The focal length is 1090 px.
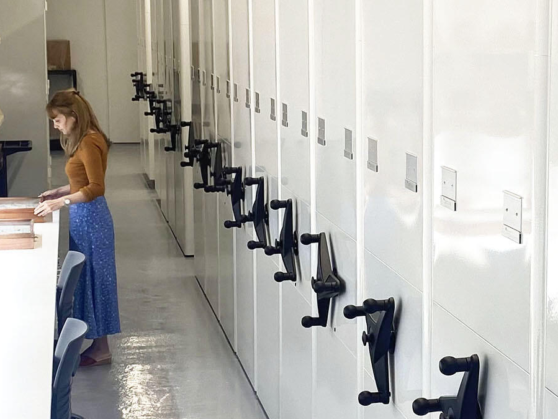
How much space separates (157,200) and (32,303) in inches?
274

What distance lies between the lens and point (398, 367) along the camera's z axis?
2816mm

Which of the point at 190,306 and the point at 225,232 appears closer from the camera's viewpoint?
the point at 225,232

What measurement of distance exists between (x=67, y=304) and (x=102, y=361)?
5.13 feet

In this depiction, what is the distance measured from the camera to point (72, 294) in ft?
15.1

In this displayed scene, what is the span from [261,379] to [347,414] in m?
1.73

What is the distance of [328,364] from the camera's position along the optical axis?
369 cm

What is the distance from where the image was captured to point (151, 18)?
1049cm

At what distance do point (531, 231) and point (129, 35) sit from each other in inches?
569

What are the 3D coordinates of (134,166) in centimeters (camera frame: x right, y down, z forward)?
(-181, -53, 1386)

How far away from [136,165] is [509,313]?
40.3 ft

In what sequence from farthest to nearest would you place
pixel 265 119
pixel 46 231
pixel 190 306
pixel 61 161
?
pixel 61 161, pixel 190 306, pixel 46 231, pixel 265 119

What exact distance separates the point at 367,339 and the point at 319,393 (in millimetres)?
1076

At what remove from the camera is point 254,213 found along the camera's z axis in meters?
4.71

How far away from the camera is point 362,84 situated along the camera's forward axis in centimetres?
301

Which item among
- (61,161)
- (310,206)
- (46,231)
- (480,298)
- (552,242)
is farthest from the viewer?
(61,161)

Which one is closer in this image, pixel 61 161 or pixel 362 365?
pixel 362 365

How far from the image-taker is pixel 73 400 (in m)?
5.40

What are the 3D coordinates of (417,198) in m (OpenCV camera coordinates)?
(0.32, -0.03, 2.54)

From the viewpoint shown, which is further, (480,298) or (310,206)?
(310,206)

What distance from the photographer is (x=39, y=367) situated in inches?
139

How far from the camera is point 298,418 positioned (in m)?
4.28

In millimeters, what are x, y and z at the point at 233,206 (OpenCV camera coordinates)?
(-213, -15, 5225)
